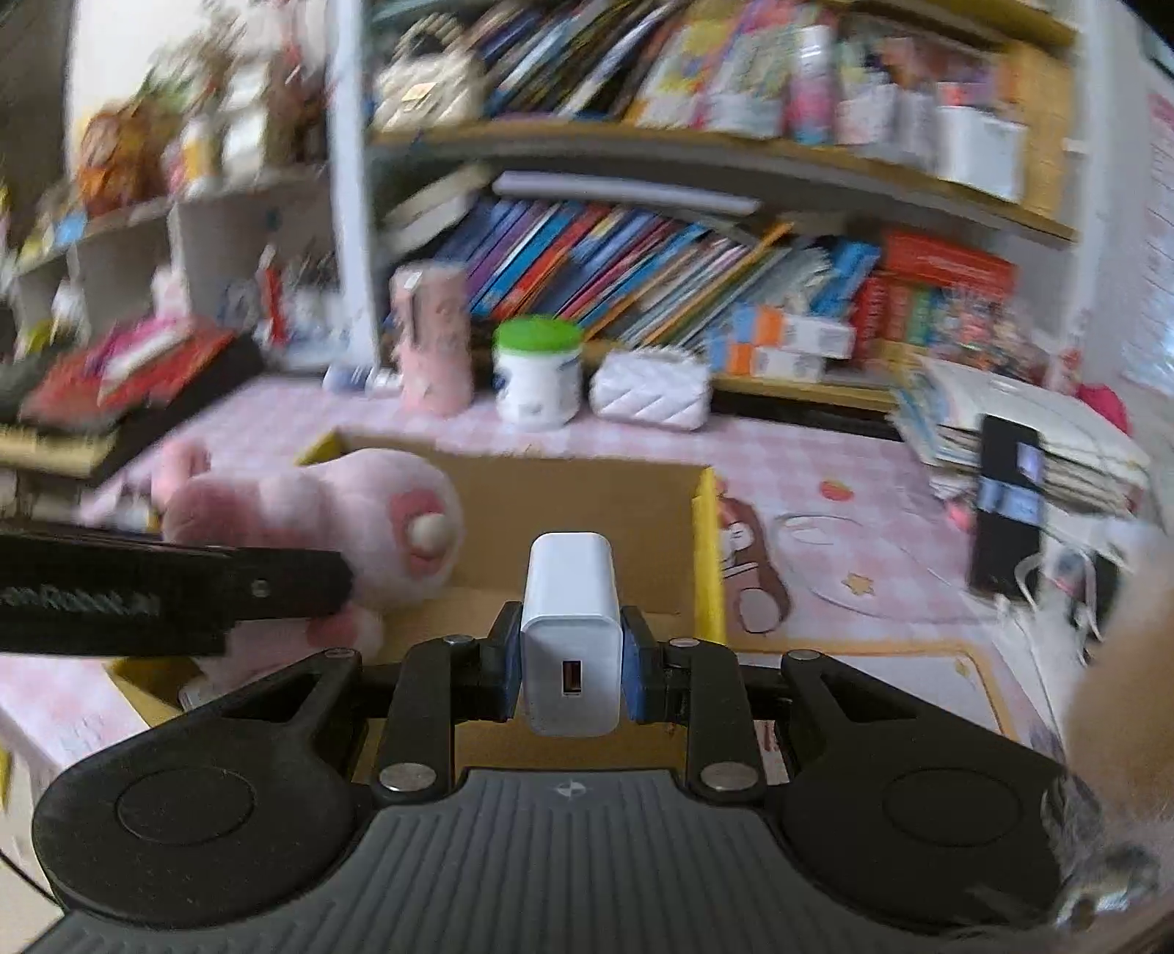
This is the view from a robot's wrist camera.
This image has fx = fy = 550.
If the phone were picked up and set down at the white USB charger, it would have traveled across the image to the left.
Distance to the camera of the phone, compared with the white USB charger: farther.
